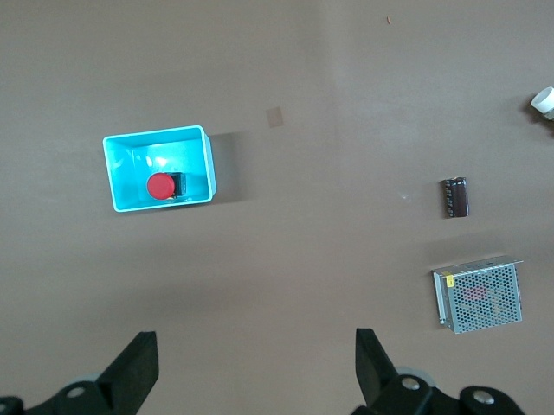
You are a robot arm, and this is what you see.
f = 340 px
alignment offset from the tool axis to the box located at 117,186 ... Left: 22.8 cm; up: 7.0 cm
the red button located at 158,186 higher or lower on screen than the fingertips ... Higher
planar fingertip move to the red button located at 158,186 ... Left: 16.0 cm; up: 7.0 cm
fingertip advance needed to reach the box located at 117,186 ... 33.1 cm
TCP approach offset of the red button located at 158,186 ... 31.4 cm
